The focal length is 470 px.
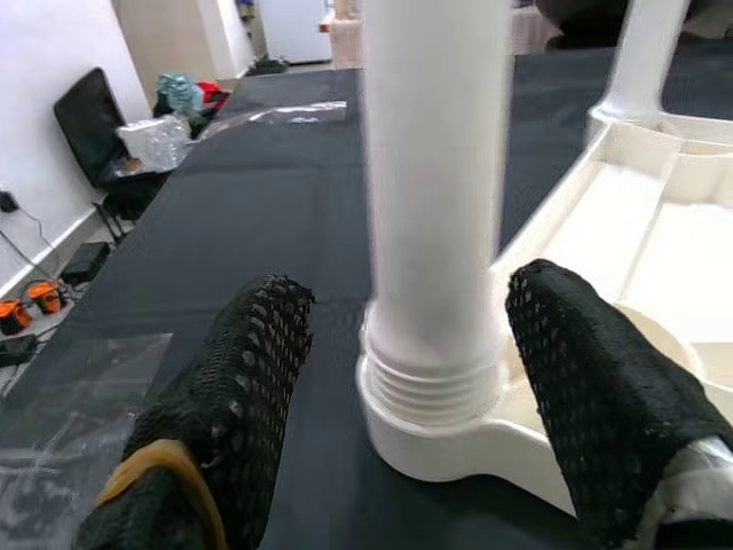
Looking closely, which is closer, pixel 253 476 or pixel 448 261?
pixel 253 476

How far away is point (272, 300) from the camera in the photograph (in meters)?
0.088

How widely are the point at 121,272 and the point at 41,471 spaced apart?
0.134 metres

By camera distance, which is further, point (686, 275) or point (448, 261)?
point (686, 275)

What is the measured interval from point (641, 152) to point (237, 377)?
14.01 inches

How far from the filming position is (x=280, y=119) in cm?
49.5

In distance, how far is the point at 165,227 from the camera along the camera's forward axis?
325 mm

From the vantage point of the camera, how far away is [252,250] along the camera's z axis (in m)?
0.293

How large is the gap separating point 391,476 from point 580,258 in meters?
0.168

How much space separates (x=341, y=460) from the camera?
0.174 metres

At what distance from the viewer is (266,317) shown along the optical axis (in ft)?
0.270

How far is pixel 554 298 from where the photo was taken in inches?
3.22

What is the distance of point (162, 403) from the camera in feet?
0.204

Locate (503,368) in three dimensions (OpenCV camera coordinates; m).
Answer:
(0.045, 0.034, 0.154)

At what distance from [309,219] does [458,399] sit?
0.201m

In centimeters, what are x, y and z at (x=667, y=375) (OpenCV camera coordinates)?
(4.0, 1.4, 6.2)

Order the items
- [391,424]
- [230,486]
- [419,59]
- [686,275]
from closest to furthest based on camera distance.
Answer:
[230,486] < [419,59] < [391,424] < [686,275]

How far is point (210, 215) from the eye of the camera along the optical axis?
33.2 cm

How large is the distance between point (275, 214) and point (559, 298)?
269mm

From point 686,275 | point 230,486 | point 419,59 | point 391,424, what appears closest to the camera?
point 230,486

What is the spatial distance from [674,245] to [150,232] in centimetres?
33.5

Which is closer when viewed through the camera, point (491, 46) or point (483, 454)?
point (491, 46)

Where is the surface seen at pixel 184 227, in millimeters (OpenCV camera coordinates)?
(-129, -28, 323)
